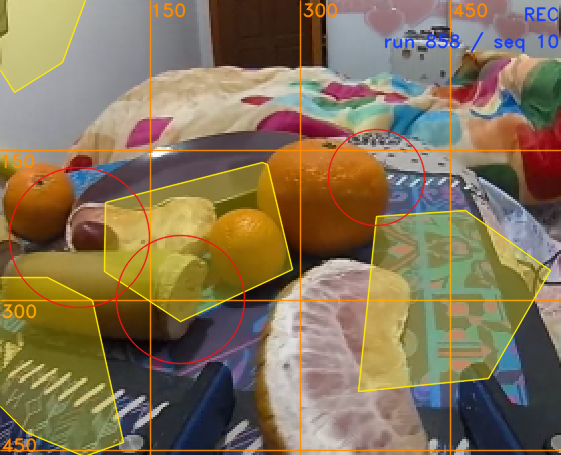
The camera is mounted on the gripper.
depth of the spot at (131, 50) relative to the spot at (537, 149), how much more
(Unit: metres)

1.407 meters

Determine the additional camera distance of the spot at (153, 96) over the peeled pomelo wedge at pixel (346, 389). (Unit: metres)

0.687 meters

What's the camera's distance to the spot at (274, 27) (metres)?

2.459 meters

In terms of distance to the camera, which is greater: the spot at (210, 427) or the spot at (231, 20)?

the spot at (231, 20)

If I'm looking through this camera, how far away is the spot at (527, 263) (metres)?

0.353 meters

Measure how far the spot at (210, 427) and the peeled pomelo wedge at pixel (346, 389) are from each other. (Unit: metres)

0.040 meters

